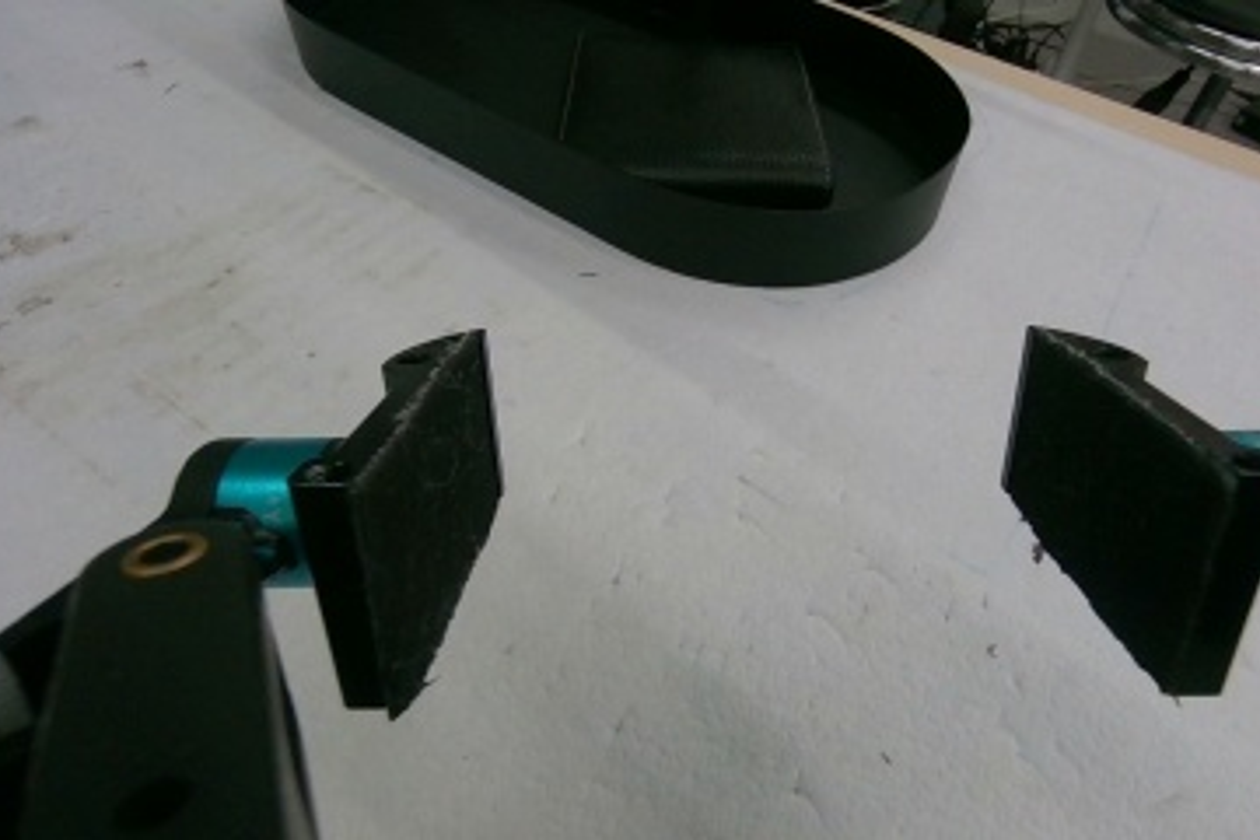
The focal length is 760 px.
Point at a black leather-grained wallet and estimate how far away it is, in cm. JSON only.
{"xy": [691, 113], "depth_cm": 28.2}
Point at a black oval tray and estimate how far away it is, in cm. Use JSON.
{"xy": [488, 68], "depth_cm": 32.6}
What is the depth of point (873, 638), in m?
0.171
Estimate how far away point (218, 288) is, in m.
0.227
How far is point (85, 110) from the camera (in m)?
0.282
